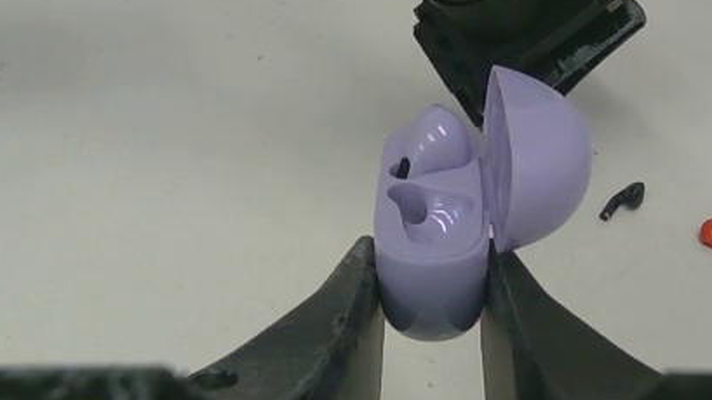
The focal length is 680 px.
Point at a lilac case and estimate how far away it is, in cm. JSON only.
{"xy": [514, 190], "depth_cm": 10.9}
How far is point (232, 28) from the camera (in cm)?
49.0
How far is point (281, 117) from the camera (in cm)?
42.5
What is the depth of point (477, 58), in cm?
33.1
